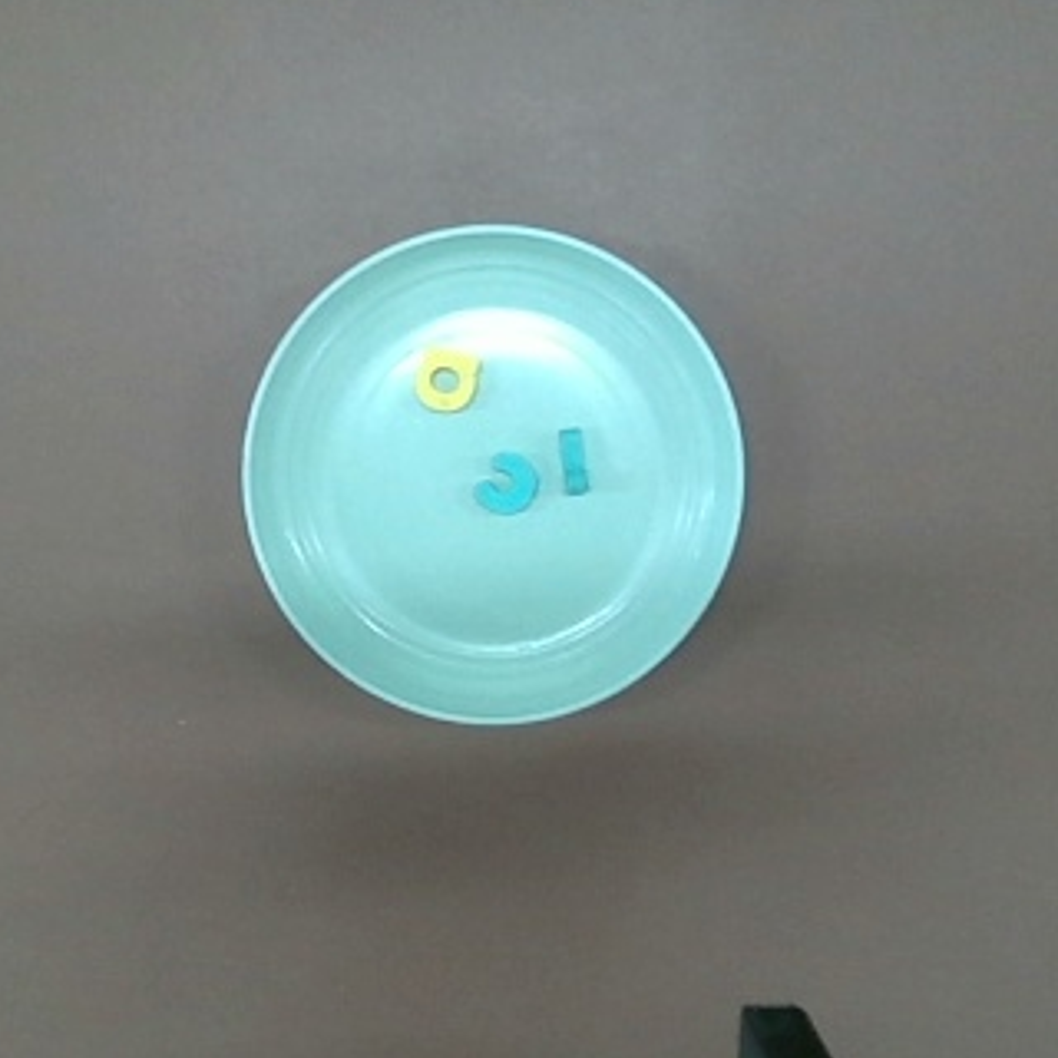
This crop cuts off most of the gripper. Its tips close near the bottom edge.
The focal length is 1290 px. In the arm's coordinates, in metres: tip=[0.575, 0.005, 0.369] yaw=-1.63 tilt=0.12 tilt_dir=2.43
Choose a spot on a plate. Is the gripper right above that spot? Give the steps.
Plate: at (490, 434)
Going straight down, the gripper lands at: (485, 539)
Gap right in the picture: about 0.004 m
Gap up in the picture: about 0.042 m
Picture right, in the arm's axes = (cos(yaw), sin(yaw)) = (cos(-1.63), sin(-1.63)) = (-0.059, -0.998)
Picture up, in the arm's axes = (-sin(yaw), cos(yaw)) = (0.998, -0.059)
Move = gap right * picture right + gap up * picture up = 0.004 * (-0.059, -0.998) + 0.042 * (0.998, -0.059) = (0.042, -0.006) m
Goal = tip + move = (0.575, 0.005) + (0.042, -0.006) = (0.617, -0.001) m
Distance to move = sqrt(0.042^2 + (-0.006)^2) = 0.042 m
Lined up (within 0.02 m)? 0.042 >= 0.02, so no
